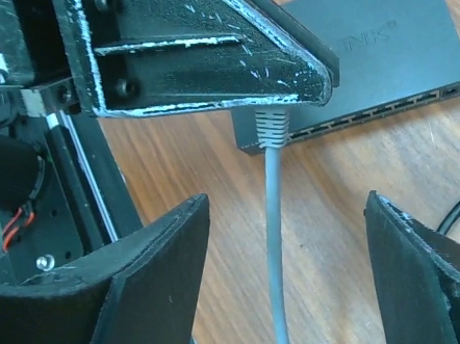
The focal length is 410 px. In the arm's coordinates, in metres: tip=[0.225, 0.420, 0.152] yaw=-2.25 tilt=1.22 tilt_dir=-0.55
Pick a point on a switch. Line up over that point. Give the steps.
Switch: pixel (385, 34)
Spot straight below the gripper: (350, 241)
Error right in the image: about 0.035 m
Error up in the image: about 0.130 m
Image right, in the arm's axes = (cos(yaw), sin(yaw)) = (cos(-2.25), sin(-2.25)) = (-0.628, -0.778)
Image up, in the arm's axes = (-sin(yaw), cos(yaw)) = (0.778, -0.628)
Move = error right * image right + error up * image up = 0.035 * (-0.628, -0.778) + 0.130 * (0.778, -0.628) = (0.079, -0.109) m
Goal = tip + move = (0.225, 0.420) + (0.079, -0.109) = (0.304, 0.311) m
Distance to move = sqrt(0.079^2 + (-0.109)^2) = 0.135 m
Lined up already (within 0.02 m)? 0.135 >= 0.02, so no
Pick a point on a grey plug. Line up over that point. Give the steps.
Grey plug: pixel (273, 126)
Spot straight below the gripper: (350, 241)
Error right in the image: about -0.003 m
Error up in the image: about 0.029 m
Image right, in the arm's axes = (cos(yaw), sin(yaw)) = (cos(-2.25), sin(-2.25)) = (-0.628, -0.778)
Image up, in the arm's axes = (-sin(yaw), cos(yaw)) = (0.778, -0.628)
Move = error right * image right + error up * image up = -0.003 * (-0.628, -0.778) + 0.029 * (0.778, -0.628) = (0.024, -0.016) m
Goal = tip + move = (0.225, 0.420) + (0.024, -0.016) = (0.249, 0.404) m
Distance to move = sqrt(0.024^2 + (-0.016)^2) = 0.029 m
Lined up already (within 0.02 m)? 0.029 >= 0.02, so no
